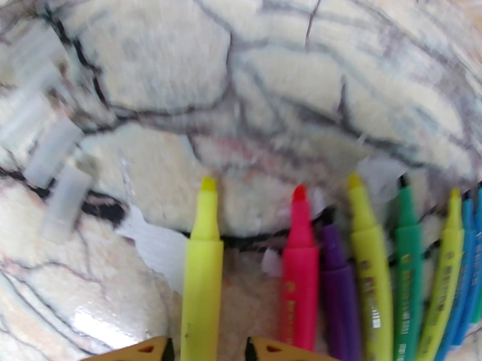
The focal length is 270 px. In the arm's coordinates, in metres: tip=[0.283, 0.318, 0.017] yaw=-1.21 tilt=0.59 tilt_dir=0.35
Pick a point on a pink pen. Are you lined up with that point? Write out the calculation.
Pink pen: at (301, 247)
Going straight down, the gripper lands at: (217, 320)
Gap right in the picture ≈ 0.033 m
Gap up in the picture ≈ 0.029 m
Picture right, in the arm's axes = (cos(yaw), sin(yaw)) = (cos(-1.21), sin(-1.21)) = (0.353, -0.936)
Picture up, in the arm's axes = (-sin(yaw), cos(yaw)) = (0.936, 0.353)
Move = gap right * picture right + gap up * picture up = 0.033 * (0.353, -0.936) + 0.029 * (0.936, 0.353) = (0.039, -0.021) m
New position = tip + move = (0.283, 0.318) + (0.039, -0.021) = (0.322, 0.297) m
Distance to move = sqrt(0.039^2 + (-0.021)^2) = 0.044 m
Lined up (within 0.02 m)? 0.044 >= 0.02, so no
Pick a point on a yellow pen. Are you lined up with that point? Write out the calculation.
Yellow pen: at (200, 267)
Going straight down, the gripper lands at: (217, 320)
Gap right in the picture ≈ -0.006 m
Gap up in the picture ≈ 0.023 m
Picture right, in the arm's axes = (cos(yaw), sin(yaw)) = (cos(-1.21), sin(-1.21)) = (0.353, -0.936)
Picture up, in the arm's axes = (-sin(yaw), cos(yaw)) = (0.936, 0.353)
Move = gap right * picture right + gap up * picture up = -0.006 * (0.353, -0.936) + 0.023 * (0.936, 0.353) = (0.019, 0.014) m
New position = tip + move = (0.283, 0.318) + (0.019, 0.014) = (0.302, 0.332) m
Distance to move = sqrt(0.019^2 + 0.014^2) = 0.024 m
Lined up (within 0.02 m)? 0.024 >= 0.02, so no
